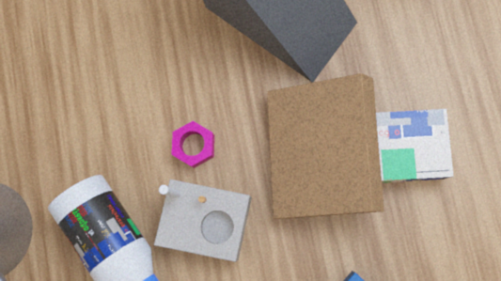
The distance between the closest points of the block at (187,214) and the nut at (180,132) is 14 millimeters.
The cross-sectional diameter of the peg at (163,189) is 6 millimeters.
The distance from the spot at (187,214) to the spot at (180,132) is 67 millimeters.
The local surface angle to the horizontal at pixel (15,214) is 90 degrees.
